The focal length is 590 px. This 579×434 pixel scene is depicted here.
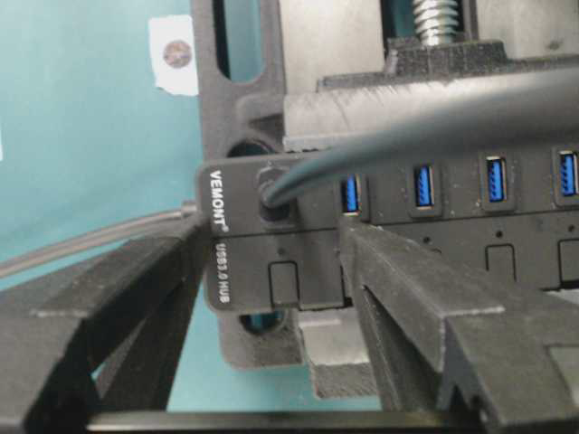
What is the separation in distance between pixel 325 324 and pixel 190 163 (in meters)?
0.090

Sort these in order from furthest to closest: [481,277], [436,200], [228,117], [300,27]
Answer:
[228,117]
[300,27]
[436,200]
[481,277]

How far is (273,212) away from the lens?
160mm

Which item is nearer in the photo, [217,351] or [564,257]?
[564,257]

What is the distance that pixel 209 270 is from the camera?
168mm

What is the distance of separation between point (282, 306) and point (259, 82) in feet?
0.286

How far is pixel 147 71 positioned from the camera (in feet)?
0.733

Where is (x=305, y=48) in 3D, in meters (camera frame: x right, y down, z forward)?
(0.006, -0.058, 0.193)

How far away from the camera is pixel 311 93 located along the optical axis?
170 millimetres

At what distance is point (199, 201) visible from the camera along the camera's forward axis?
6.61 inches

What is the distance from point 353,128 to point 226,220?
0.147ft

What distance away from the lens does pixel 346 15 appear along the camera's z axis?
0.192 metres

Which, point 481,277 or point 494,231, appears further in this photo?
point 494,231

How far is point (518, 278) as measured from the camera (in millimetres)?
171

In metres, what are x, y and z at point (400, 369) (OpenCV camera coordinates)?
(0.024, 0.030, 0.123)

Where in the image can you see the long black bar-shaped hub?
(398, 244)

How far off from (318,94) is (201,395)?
0.125 meters

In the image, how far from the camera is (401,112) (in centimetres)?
16.8

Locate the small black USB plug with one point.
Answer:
(274, 191)
